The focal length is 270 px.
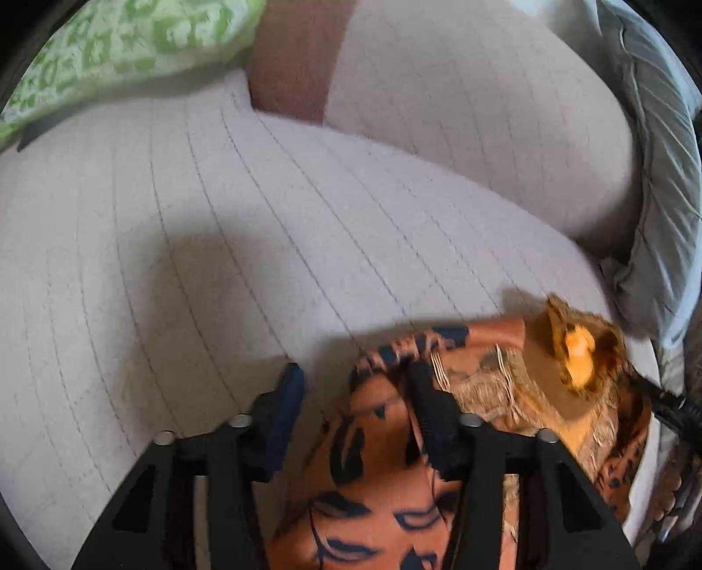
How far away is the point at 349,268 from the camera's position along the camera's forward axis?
14.9cm

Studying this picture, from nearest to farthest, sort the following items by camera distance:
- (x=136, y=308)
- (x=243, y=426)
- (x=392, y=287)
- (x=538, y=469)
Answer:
(x=538, y=469) < (x=243, y=426) < (x=136, y=308) < (x=392, y=287)

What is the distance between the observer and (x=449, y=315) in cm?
15.7

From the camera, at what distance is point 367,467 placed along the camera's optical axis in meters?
0.081

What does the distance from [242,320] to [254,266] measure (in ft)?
0.096

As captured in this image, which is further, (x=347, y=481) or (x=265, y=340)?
(x=265, y=340)

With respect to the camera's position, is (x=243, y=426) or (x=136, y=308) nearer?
(x=243, y=426)

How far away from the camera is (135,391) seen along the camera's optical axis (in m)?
0.093

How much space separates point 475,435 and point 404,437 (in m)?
0.030

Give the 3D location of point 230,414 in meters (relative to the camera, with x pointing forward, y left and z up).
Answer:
(0.107, 0.057, -0.055)

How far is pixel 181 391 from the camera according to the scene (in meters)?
0.103

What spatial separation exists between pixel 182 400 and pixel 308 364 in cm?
6.6

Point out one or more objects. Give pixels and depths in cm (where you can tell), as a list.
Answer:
- orange garment [373, 482]: 7.6 cm
- pale quilted bed [176, 263]: 11.9 cm
- gold embroidered neckline [575, 355]
- pink bolster [461, 110]
- green patterned pillow [123, 48]

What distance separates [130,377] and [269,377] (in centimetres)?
7.4

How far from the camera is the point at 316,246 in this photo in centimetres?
14.8

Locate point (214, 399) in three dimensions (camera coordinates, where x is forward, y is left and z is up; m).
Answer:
(0.107, 0.064, -0.048)

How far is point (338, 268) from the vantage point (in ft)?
0.484

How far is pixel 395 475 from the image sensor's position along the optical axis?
0.078 meters
